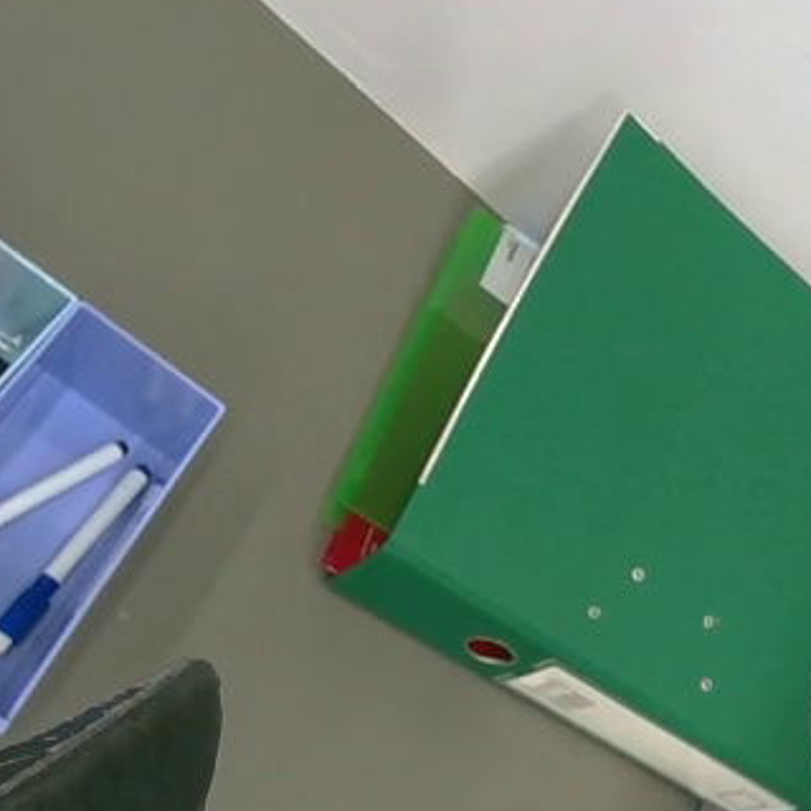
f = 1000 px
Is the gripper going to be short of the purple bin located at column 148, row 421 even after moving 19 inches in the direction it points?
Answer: nope
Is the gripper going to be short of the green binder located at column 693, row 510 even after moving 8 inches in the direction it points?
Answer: yep
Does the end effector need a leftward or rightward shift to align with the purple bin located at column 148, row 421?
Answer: left
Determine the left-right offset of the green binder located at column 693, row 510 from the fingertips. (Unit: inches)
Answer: right by 3.6 inches
